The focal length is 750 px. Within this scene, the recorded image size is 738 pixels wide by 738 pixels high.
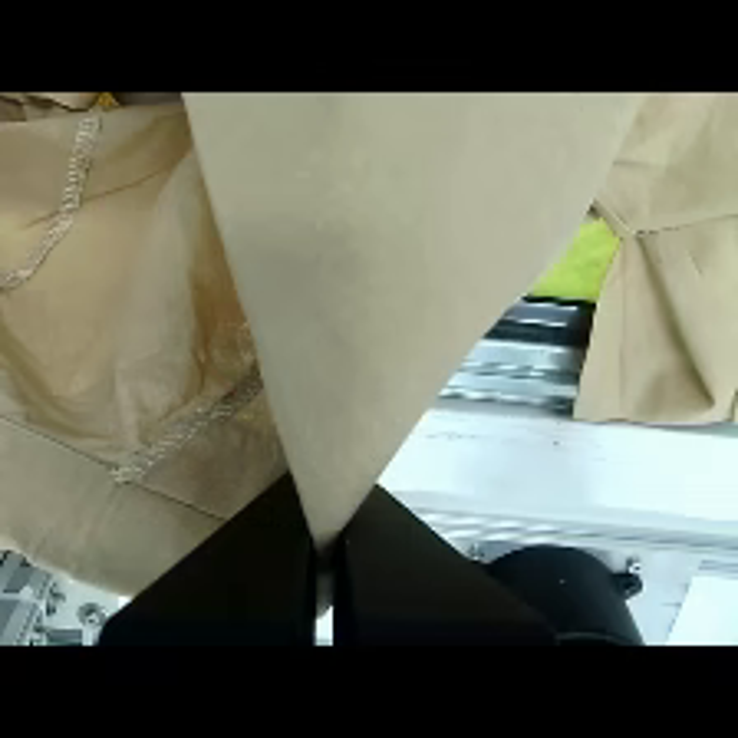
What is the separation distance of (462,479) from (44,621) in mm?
260

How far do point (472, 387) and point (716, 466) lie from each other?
15.7 centimetres

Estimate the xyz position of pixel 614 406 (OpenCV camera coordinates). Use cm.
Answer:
(16.7, -0.1, 42.9)

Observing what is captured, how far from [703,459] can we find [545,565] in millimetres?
112

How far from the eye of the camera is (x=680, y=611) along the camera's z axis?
1.641ft

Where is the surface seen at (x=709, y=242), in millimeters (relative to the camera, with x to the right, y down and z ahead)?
(195, -84, 379)

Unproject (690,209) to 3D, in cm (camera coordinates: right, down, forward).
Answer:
(18.1, -9.8, 37.0)

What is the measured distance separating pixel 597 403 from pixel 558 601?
0.376 feet

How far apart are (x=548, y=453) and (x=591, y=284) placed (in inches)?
4.10

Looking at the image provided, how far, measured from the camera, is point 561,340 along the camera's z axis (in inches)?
16.47

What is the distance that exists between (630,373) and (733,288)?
0.066 m

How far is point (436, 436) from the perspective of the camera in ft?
1.465

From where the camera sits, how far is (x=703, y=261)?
38.4 centimetres

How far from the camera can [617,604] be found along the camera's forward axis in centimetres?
44.6

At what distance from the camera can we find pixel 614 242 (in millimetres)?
390

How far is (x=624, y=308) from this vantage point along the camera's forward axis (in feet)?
1.328

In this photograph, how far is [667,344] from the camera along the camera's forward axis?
16.06 inches

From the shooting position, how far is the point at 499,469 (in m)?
0.456
